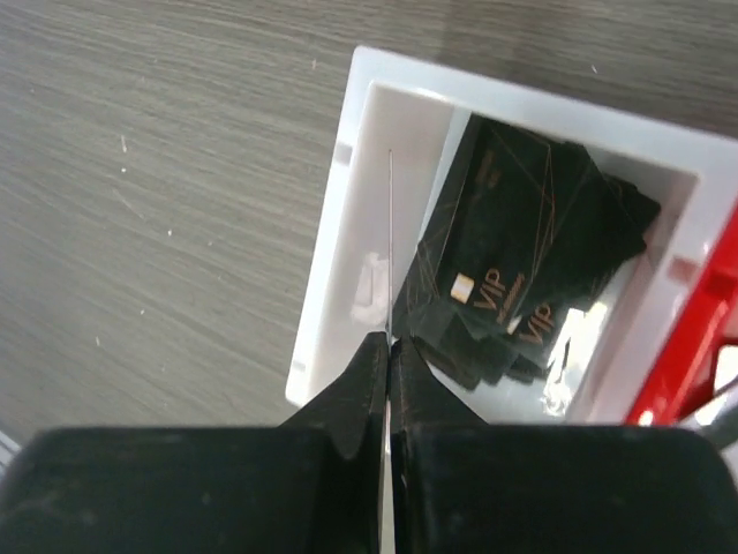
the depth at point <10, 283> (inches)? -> Roughly 18.0in
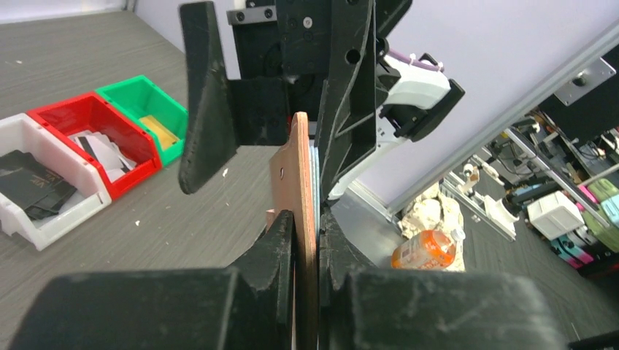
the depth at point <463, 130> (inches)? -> Roughly 32.3in
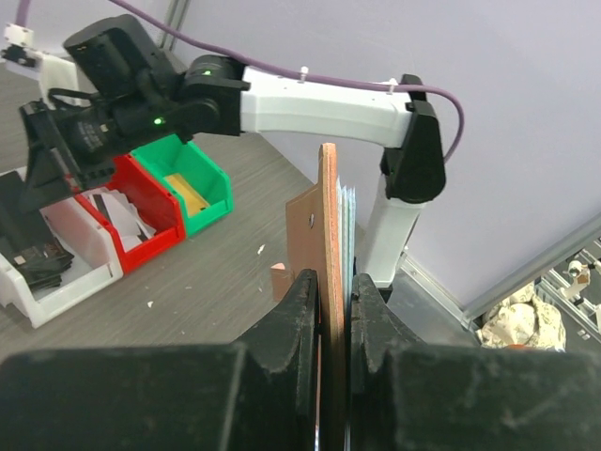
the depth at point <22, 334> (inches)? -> Roughly 20.0in
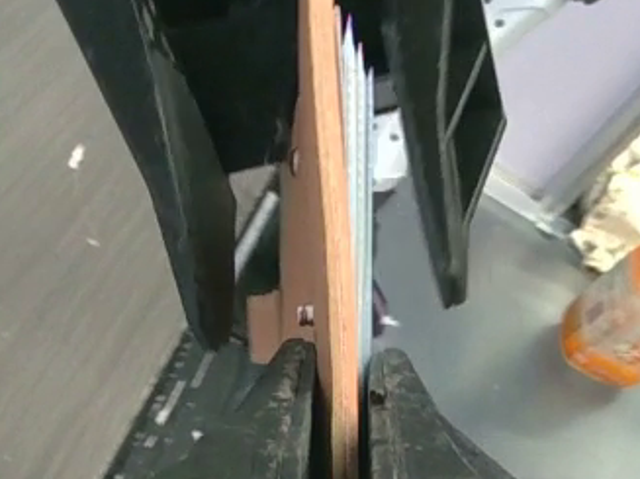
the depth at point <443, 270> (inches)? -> Roughly 7.5in
